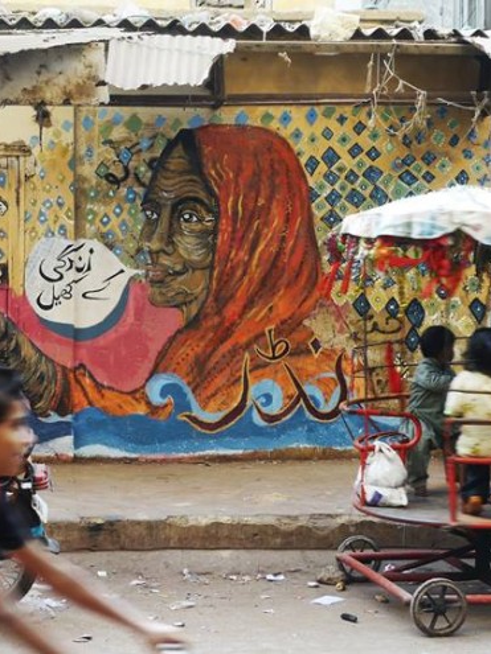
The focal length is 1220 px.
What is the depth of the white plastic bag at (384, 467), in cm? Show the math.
Endpoints: (382, 440), (382, 487)
Real span ≈ 27.5 cm
Apparent span = 487 − 440 = 47 px
Distance = focal length × real span / apparent span = 1220 × 27.5 / 47 = 713.8 cm
